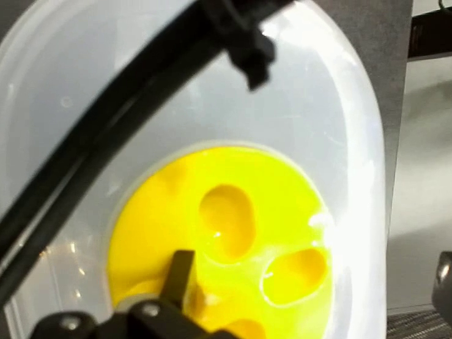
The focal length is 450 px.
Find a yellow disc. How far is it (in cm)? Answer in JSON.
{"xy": [230, 205], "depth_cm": 17.8}
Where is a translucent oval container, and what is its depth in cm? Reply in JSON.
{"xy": [306, 118], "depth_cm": 26.9}
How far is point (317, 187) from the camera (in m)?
0.28
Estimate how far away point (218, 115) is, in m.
0.25
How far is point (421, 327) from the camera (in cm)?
152.7
